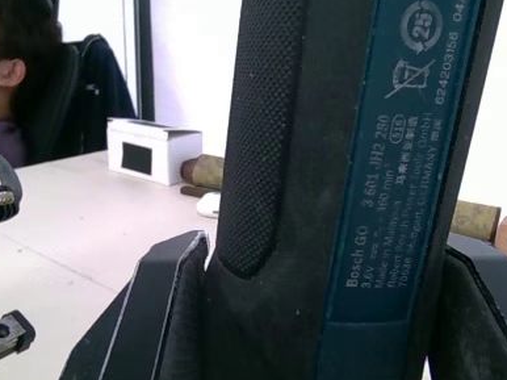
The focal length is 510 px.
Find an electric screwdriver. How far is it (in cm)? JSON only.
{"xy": [372, 7], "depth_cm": 6.1}
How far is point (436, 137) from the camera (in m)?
0.067
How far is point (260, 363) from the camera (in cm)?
7.6
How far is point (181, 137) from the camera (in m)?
0.726
